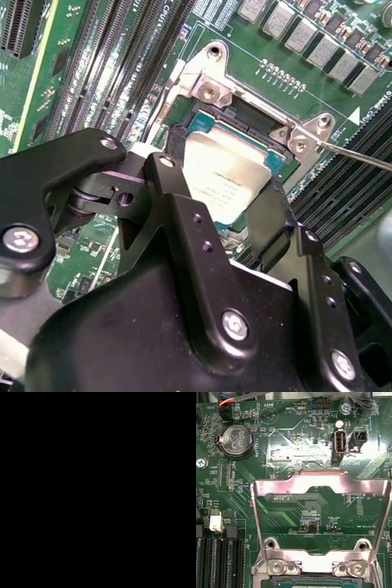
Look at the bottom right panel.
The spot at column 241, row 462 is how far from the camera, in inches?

Roughly 6.9 in.

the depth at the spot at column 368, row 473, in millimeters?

171 mm from the camera.

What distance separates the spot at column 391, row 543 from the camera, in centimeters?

Close to 16.1 cm.

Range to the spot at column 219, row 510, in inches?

It's about 6.7 in away.

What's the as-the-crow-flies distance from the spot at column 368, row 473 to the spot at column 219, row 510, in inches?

approx 3.8 in

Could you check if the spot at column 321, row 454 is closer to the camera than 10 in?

yes

